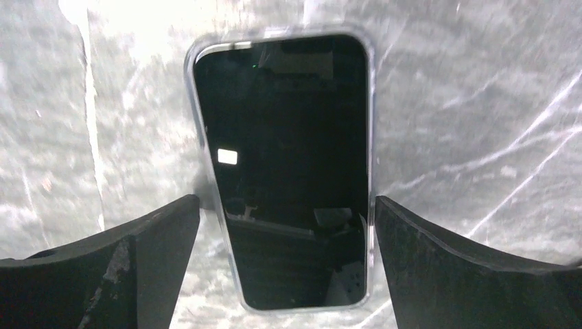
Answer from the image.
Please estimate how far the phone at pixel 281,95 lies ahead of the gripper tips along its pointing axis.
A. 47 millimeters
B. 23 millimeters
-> B
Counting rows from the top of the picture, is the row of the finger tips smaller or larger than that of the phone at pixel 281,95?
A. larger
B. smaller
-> A
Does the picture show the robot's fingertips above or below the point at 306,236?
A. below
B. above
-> B
